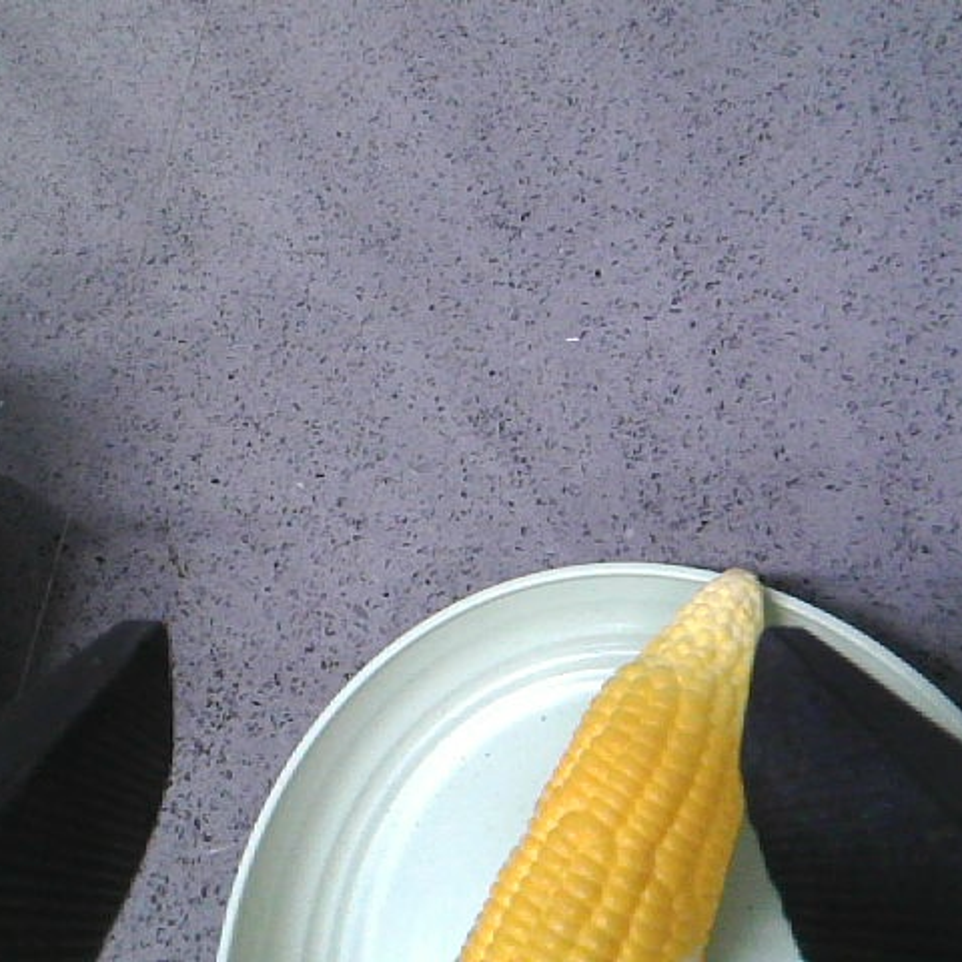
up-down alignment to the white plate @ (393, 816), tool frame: down by 12 cm
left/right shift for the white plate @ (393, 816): left by 2 cm
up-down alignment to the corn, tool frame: down by 8 cm
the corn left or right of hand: right
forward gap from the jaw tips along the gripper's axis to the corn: 6 cm
